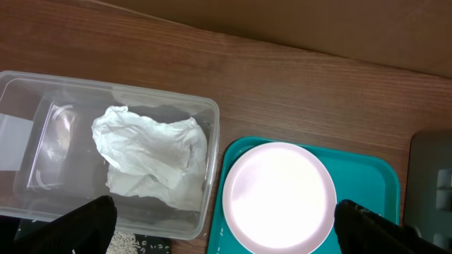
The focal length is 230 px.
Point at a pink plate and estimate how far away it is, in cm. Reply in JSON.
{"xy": [280, 191], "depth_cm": 39.5}
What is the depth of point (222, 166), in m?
0.401
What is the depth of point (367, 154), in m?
0.414
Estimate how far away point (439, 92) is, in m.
0.443
